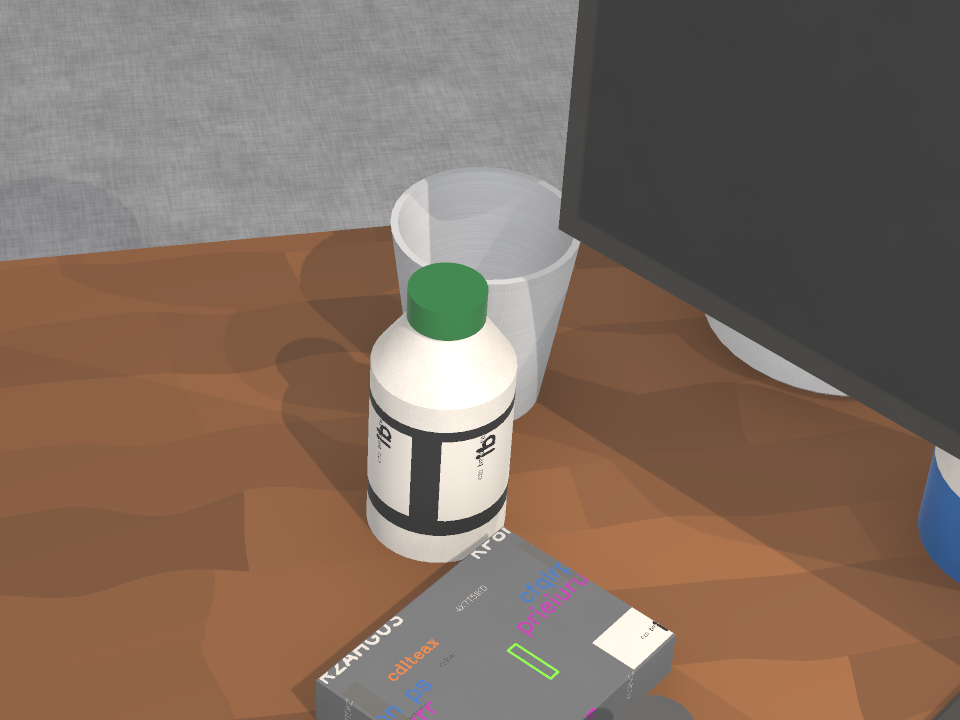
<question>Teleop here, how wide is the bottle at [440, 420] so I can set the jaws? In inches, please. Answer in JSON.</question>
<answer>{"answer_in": 2.1}</answer>
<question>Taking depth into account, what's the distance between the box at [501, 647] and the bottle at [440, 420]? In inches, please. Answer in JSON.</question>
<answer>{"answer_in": 3.4}</answer>
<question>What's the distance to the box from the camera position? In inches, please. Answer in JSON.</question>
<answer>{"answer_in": 34.3}</answer>
